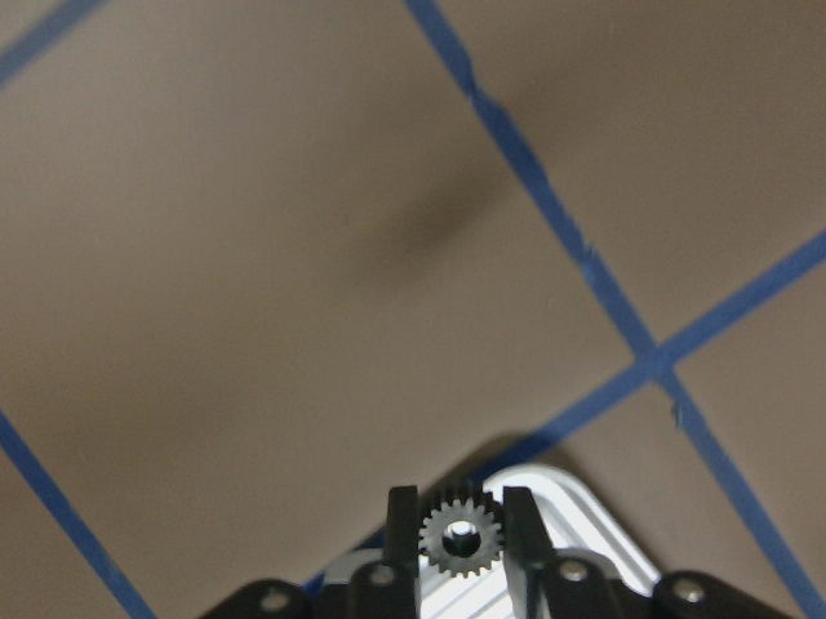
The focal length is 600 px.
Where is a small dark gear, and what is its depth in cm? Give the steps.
Pixel: (460, 534)
Endpoints: (461, 488), (461, 573)
Apparent span = 573 - 488 = 85 px
True span: about 2.1 cm
Distance = focal length * true span / apparent span = 600 * 2.1 / 85 = 14.8 cm
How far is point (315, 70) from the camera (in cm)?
23.9
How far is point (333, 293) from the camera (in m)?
0.250
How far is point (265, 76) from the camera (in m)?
0.240
